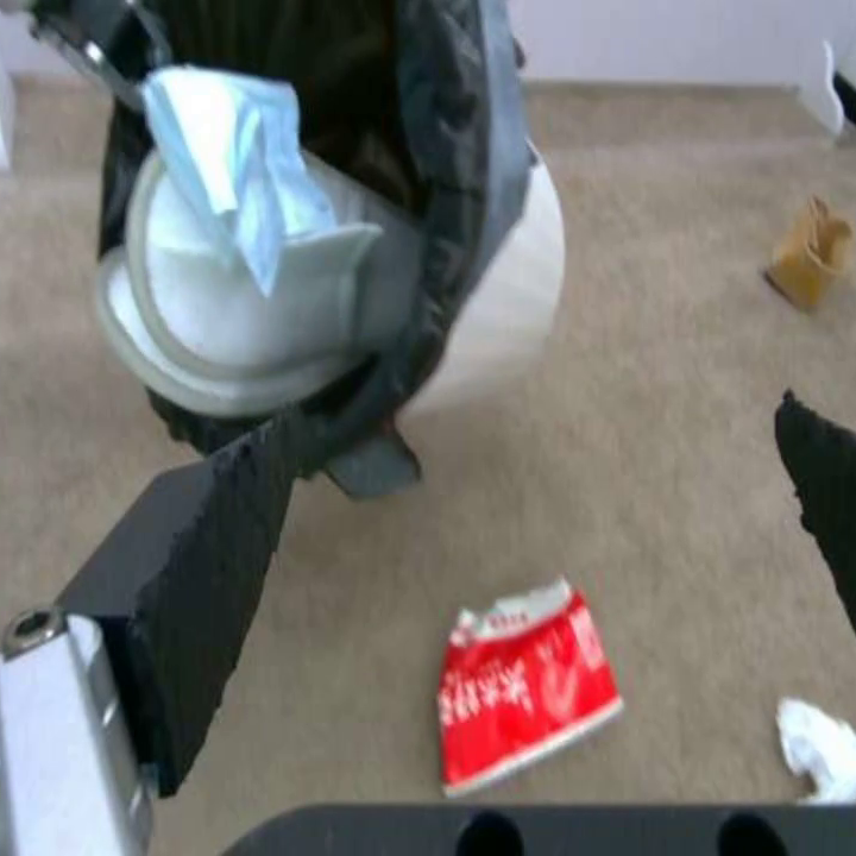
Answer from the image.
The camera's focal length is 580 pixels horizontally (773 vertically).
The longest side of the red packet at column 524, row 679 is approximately 0.151 m.
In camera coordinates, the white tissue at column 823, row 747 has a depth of 0.509 m.
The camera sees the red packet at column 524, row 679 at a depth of 0.483 m.
